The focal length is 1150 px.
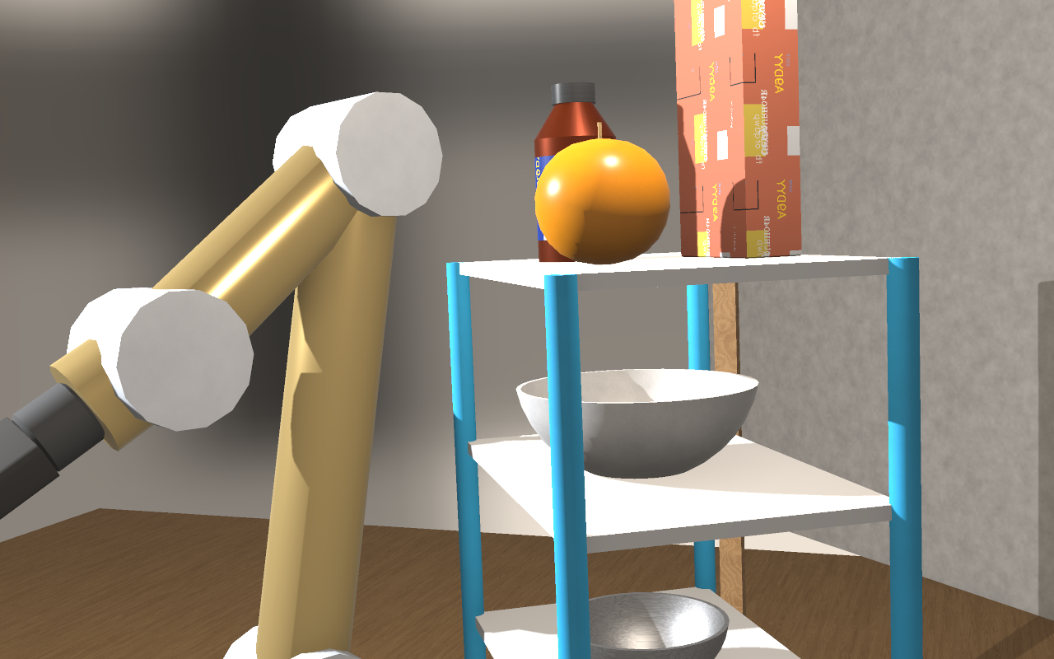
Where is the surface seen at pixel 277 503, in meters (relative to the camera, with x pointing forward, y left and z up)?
(1.014, 0.220, -0.153)

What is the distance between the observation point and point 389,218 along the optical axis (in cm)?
102.9

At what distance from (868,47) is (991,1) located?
0.63 meters

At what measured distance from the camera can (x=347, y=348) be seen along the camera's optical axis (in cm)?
100.5

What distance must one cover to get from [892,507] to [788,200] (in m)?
0.20

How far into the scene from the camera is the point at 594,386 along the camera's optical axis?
0.82 meters

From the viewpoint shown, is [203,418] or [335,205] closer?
[203,418]

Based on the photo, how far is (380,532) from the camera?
5753mm

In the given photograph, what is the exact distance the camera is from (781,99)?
70.2 centimetres

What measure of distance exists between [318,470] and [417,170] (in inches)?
10.93

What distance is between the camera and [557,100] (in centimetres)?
78.2

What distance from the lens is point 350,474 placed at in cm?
101.0

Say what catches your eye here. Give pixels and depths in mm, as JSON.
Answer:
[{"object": "bowl", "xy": [650, 425], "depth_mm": 680}]

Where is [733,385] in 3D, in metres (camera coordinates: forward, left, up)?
(0.780, -0.140, -0.038)

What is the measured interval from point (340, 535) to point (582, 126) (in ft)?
1.45

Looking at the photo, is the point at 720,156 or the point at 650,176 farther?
the point at 720,156

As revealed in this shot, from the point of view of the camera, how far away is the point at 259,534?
5.81 m

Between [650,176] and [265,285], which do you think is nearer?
[650,176]
